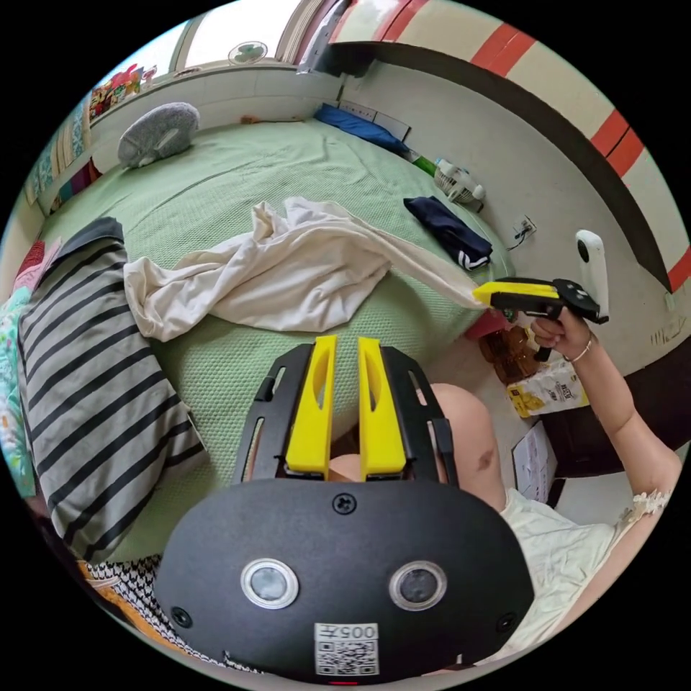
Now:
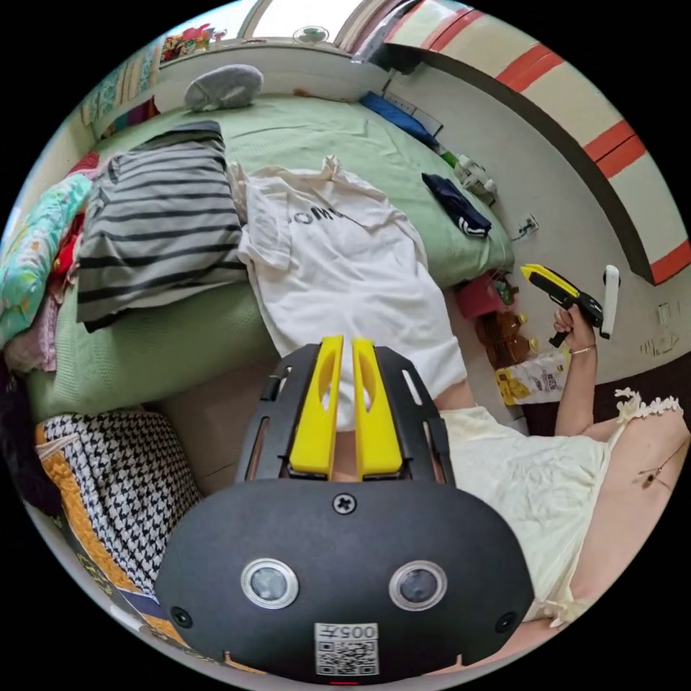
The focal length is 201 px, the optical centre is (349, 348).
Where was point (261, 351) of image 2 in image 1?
hidden
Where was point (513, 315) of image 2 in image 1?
[520, 331]
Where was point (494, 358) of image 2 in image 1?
[503, 374]
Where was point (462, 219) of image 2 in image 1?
[462, 254]
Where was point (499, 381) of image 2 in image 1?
[512, 396]
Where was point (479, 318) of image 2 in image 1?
[483, 338]
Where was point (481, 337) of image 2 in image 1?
[487, 356]
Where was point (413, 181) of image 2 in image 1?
[396, 213]
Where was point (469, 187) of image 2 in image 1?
[455, 198]
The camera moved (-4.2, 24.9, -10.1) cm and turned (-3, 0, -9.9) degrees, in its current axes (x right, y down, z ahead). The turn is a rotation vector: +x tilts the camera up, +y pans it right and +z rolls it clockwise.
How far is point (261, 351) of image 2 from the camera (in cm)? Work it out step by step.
Same point in image 1: hidden, so can't triangulate
Depth by eye ≈ 40.3 cm
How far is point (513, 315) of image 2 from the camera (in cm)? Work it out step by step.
Same point in image 1: (520, 331)
Lens distortion: too large to triangulate
Depth by eye ≈ 111.6 cm
